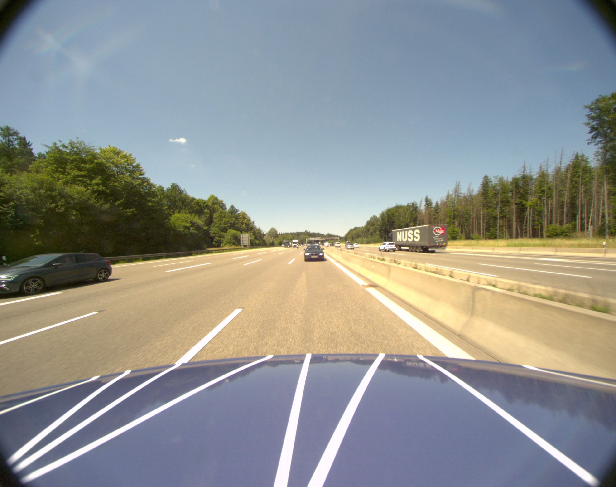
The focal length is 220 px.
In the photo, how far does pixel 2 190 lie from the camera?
57.2 ft

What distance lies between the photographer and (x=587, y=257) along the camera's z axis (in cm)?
1993

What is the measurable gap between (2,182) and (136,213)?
39.5ft

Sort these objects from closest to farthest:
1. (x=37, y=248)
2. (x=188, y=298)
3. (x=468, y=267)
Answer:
1. (x=188, y=298)
2. (x=468, y=267)
3. (x=37, y=248)

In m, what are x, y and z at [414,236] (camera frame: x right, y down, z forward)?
(16.65, -1.57, 34.20)

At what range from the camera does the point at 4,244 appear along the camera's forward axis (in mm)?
17623

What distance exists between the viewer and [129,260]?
91.3 ft

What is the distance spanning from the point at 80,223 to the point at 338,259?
1096 inches

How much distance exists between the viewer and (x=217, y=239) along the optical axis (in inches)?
2969

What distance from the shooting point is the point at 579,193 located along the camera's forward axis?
54.3 m

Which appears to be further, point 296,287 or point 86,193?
point 86,193

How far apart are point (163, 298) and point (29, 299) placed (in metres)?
5.19

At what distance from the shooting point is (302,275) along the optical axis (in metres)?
11.3

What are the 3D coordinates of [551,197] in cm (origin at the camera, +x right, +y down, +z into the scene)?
(7177, -1417, 6407)

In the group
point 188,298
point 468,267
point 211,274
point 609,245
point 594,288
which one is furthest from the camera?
point 609,245

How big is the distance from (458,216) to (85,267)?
95608 mm

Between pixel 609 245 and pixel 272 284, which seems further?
pixel 609 245

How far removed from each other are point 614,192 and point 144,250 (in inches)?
3442

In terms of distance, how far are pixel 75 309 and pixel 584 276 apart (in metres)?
19.8

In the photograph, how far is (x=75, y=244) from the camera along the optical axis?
73.1ft

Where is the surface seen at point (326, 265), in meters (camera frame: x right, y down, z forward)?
(1.26, 1.44, 15.69)

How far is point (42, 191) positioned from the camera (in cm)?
2045

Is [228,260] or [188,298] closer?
[188,298]
